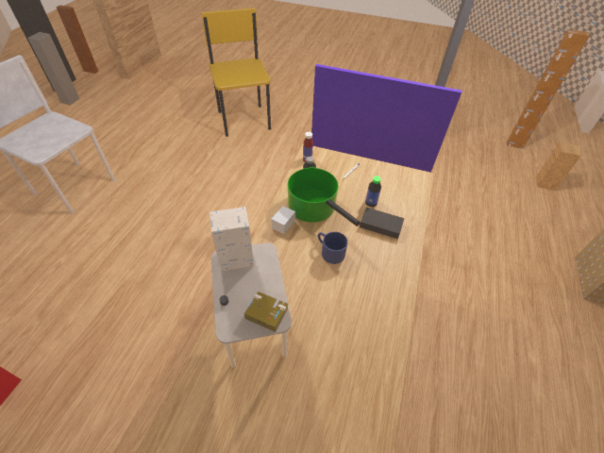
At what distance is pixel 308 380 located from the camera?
1066 millimetres

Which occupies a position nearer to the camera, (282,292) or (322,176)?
(282,292)

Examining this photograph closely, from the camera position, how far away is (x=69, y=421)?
172.8 cm

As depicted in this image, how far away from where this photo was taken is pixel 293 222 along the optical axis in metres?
1.459

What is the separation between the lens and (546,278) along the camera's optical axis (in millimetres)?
2326

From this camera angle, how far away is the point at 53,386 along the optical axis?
5.994 ft

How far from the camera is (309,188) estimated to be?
5.194 feet

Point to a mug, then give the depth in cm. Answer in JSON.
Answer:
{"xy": [333, 243], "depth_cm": 138.5}

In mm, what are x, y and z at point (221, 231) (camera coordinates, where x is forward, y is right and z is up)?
(911, -199, -13)

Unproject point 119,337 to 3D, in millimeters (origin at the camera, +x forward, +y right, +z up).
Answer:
(2000, -989, -601)

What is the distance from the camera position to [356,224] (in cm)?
128.1

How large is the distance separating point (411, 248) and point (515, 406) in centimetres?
112.1

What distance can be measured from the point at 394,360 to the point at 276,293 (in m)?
0.430

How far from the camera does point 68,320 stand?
80.93 inches

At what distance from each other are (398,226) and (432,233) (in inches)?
48.98

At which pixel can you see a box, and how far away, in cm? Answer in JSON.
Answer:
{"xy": [381, 223], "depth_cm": 142.6}

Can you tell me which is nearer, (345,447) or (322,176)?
(345,447)

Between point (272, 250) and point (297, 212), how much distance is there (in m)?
0.386

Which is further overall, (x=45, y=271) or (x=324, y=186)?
(x=45, y=271)
